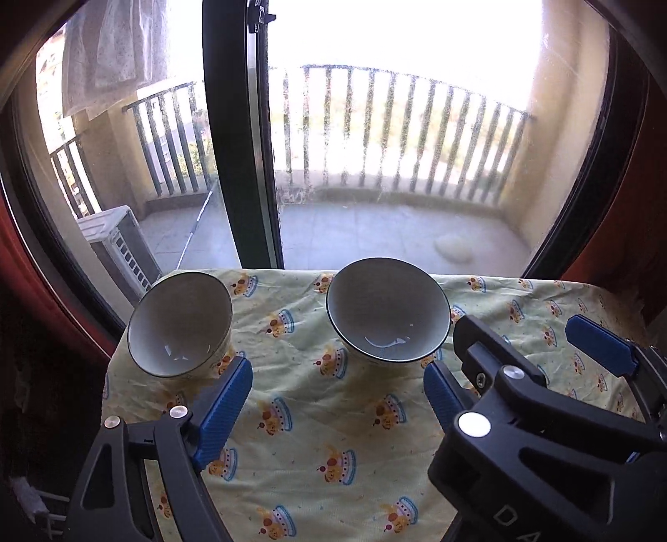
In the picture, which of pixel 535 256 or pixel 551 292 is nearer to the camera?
pixel 551 292

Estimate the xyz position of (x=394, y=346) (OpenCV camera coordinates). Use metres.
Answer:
(0.061, 0.058, 0.261)

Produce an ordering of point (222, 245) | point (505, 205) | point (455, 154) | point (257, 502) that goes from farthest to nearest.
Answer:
point (222, 245) > point (505, 205) > point (455, 154) > point (257, 502)

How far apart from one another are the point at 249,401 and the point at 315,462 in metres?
0.091

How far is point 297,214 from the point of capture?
517 mm

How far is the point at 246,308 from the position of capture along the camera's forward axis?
31.9 centimetres

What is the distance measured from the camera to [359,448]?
21.8 centimetres

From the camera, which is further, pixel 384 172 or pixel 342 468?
pixel 384 172

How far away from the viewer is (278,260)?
0.588 meters

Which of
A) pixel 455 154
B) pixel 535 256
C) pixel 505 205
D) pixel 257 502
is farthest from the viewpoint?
pixel 535 256

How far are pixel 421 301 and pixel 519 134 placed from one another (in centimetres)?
46.1

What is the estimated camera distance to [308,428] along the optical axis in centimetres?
23.0

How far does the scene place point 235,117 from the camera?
29.1cm

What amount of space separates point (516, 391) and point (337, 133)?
46.7 centimetres

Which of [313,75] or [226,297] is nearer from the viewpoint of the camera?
[226,297]

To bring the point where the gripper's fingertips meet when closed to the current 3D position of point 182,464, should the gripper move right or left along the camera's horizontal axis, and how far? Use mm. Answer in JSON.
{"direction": "left", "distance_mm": 42}

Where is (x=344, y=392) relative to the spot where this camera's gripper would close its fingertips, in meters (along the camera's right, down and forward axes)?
(0.009, 0.072, 0.126)

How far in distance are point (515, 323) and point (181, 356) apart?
454 millimetres

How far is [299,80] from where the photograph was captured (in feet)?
1.021

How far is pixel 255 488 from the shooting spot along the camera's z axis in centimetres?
18.3

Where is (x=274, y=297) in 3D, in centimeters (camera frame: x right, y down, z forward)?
(-8.1, 0.7, 33.1)

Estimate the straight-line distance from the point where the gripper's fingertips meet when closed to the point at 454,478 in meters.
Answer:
0.091

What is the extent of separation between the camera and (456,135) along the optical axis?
39.4cm

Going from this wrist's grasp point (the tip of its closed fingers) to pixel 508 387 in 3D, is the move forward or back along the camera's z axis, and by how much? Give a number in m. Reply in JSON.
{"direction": "back", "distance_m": 0.076}

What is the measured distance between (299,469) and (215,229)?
1.665 meters

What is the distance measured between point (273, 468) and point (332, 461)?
0.192 ft

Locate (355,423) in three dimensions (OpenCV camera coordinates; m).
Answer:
(0.019, 0.133, 0.235)
